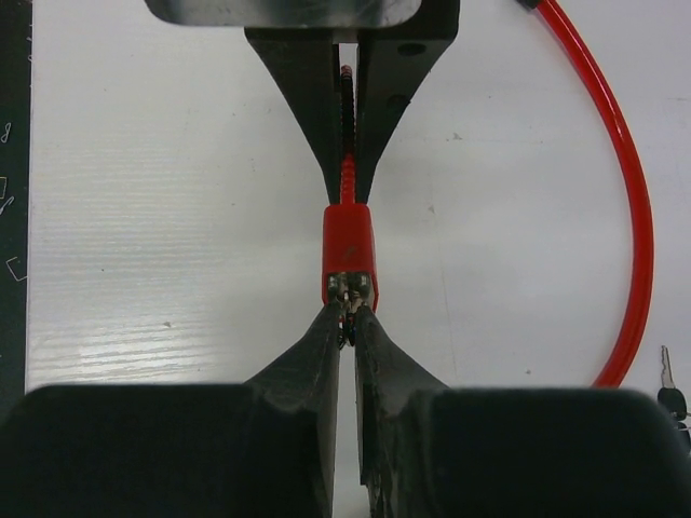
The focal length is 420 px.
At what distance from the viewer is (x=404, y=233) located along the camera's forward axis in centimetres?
28.0

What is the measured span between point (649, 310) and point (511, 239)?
5.19 inches

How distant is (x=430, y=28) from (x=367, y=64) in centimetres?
2.2

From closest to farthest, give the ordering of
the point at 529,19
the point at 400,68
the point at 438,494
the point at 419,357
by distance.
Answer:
the point at 438,494, the point at 400,68, the point at 419,357, the point at 529,19

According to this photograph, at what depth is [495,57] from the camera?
0.33 meters

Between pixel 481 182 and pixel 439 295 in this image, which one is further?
pixel 481 182

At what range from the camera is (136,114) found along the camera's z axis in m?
0.25

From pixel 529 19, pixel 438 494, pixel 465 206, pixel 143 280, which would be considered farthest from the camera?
pixel 529 19

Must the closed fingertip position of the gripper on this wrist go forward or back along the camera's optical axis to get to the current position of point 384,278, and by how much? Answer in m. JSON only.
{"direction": "forward", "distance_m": 0.121}

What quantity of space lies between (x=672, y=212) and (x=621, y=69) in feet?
0.43

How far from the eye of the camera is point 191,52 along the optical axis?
0.26m

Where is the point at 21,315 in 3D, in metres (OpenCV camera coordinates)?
(-0.178, 0.028, 0.226)

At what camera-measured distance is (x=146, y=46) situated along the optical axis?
0.841ft

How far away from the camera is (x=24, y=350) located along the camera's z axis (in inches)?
8.79

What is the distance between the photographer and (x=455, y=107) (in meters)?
0.31

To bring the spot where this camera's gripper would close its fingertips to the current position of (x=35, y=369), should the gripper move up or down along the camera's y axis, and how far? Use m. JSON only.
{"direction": "down", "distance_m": 0.035}

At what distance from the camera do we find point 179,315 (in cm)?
23.3

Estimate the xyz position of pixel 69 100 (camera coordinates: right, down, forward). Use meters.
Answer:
(-0.160, -0.093, 0.238)

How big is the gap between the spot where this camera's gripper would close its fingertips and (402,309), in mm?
126

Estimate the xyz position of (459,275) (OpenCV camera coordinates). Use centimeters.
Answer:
(7.4, 0.8, 28.6)

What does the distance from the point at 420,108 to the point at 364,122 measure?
17.0cm

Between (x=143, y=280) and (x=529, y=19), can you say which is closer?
(x=143, y=280)

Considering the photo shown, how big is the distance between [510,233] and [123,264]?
251 mm

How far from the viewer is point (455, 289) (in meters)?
0.28

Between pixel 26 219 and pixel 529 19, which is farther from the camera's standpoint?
pixel 529 19

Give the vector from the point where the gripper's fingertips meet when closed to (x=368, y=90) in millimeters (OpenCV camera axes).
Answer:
(7, -74, -16)

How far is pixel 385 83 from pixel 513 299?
0.687ft
